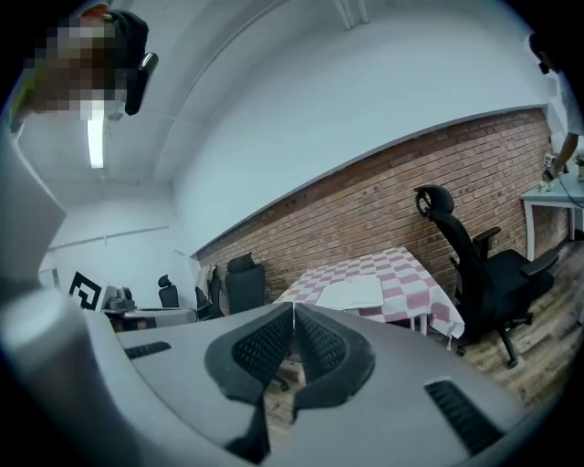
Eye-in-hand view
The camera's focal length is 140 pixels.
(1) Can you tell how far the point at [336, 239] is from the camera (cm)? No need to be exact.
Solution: That's 107 cm.
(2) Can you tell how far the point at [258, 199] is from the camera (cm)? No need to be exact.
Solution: That's 123 cm.
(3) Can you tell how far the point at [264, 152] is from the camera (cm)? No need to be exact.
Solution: That's 113 cm.
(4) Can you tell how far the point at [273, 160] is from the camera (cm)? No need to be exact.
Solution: That's 109 cm.
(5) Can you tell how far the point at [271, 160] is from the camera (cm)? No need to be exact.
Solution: That's 110 cm.
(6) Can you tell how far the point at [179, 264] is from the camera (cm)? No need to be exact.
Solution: That's 220 cm.
